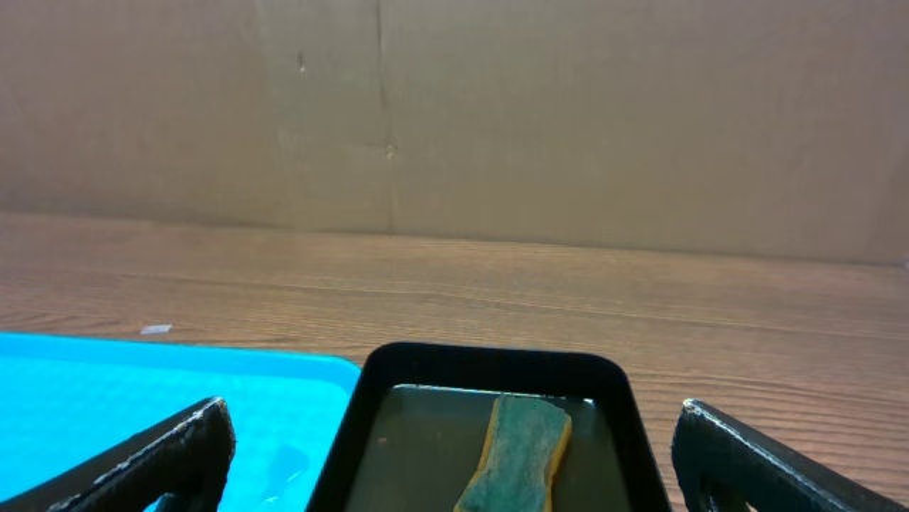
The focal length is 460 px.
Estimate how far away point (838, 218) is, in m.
0.574
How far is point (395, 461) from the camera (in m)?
0.305
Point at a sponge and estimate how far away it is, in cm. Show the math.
Position in the image: (529, 433)
Opposite edges: (482, 451), (556, 470)
Size in pixels = √((556 − 482)² + (470 − 451)²) = 76 px
Physical size ≈ 4.6 cm
Depth = focal length × physical size ÷ size in pixels = 460 × 4.6 ÷ 76 = 27.8 cm
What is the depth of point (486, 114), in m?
0.574
